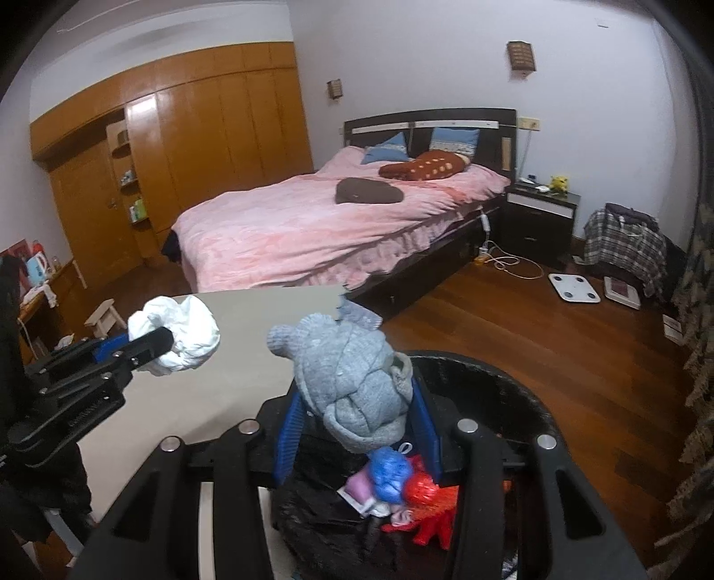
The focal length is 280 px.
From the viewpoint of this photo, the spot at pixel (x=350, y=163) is 91.6 inches away.
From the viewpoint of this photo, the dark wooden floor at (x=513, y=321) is 45.1 inches away.
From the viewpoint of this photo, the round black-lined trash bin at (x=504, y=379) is 13.1 inches away.
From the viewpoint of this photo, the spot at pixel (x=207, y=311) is 7.2 inches away.
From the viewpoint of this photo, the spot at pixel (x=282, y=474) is 2.7 inches away.
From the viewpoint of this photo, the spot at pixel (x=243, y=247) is 34.0 inches away.
